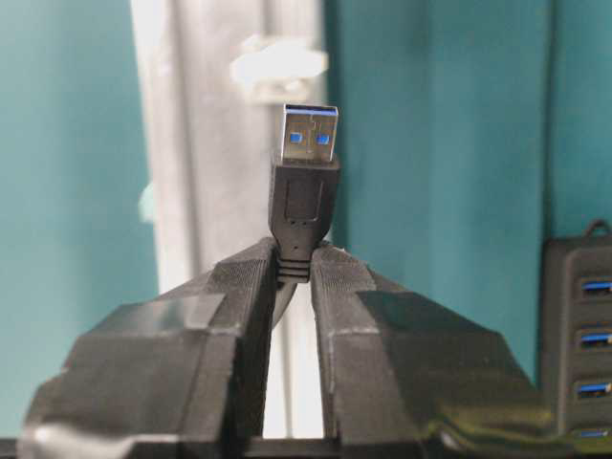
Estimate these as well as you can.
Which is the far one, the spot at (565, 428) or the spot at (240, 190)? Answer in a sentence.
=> From the camera's viewpoint, the farther of the spot at (565, 428) and the spot at (240, 190) is the spot at (565, 428).
